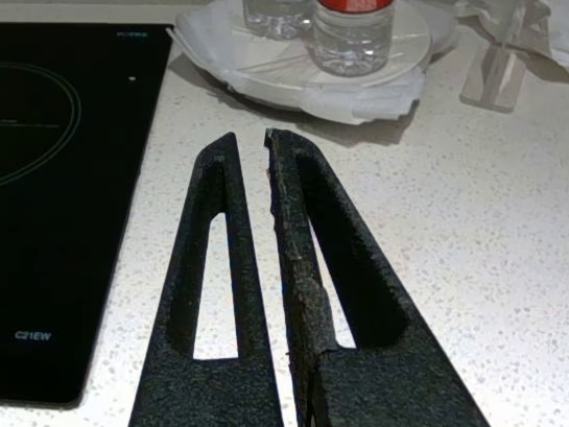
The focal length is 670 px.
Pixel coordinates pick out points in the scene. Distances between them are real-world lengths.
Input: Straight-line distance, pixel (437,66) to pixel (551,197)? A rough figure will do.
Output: 175 millimeters
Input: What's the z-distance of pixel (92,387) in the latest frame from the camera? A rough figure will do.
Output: 364 millimeters
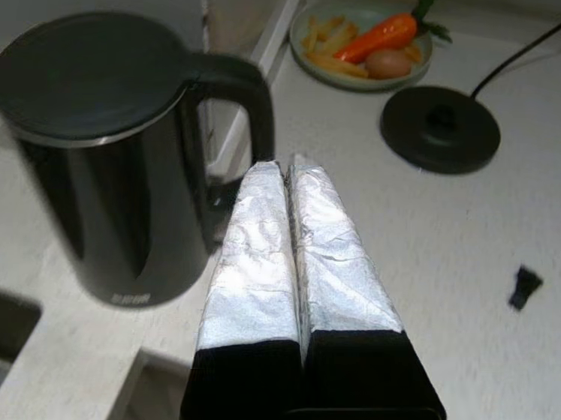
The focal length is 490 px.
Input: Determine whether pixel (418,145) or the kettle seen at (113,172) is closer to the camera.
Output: the kettle seen at (113,172)
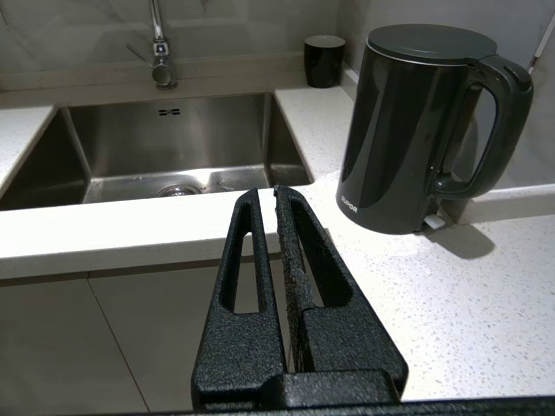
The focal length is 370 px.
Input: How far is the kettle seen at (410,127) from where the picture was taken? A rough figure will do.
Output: 374 millimeters
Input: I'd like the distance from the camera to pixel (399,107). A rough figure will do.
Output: 368 millimeters
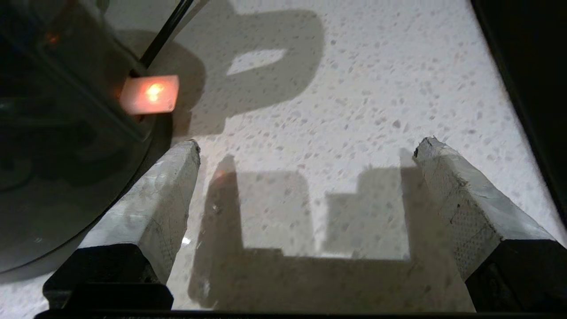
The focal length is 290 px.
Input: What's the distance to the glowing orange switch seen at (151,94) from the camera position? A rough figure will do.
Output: 126 millimeters
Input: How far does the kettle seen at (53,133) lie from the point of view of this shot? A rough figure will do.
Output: 102 millimeters
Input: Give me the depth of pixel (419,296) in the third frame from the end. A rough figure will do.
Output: 491 millimeters
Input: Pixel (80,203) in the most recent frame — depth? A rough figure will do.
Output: 127 millimeters
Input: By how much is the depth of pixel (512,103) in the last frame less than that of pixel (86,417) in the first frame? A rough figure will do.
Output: 213 millimeters
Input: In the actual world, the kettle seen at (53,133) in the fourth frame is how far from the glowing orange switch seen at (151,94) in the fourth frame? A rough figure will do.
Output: 39 millimeters
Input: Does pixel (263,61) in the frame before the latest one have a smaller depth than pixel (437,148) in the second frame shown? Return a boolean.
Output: false
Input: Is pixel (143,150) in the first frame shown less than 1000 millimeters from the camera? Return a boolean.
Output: true
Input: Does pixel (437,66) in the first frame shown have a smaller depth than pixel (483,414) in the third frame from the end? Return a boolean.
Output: false
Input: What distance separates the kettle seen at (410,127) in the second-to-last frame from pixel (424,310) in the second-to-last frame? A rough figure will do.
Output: 181 millimeters
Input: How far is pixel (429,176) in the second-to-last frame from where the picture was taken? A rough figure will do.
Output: 408 millimeters
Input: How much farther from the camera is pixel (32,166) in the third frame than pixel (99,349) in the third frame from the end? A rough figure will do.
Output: 143 millimeters
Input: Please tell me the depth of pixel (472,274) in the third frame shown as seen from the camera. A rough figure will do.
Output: 434 millimeters
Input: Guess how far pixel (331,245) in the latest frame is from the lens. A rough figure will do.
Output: 121 millimeters
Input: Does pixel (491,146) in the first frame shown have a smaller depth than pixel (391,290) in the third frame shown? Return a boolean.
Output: false
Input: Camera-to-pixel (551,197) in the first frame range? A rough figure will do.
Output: 498 millimeters
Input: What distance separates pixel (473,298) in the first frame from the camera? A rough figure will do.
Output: 428 millimeters
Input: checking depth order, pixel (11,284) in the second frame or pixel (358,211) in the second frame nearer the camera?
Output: pixel (11,284) in the second frame
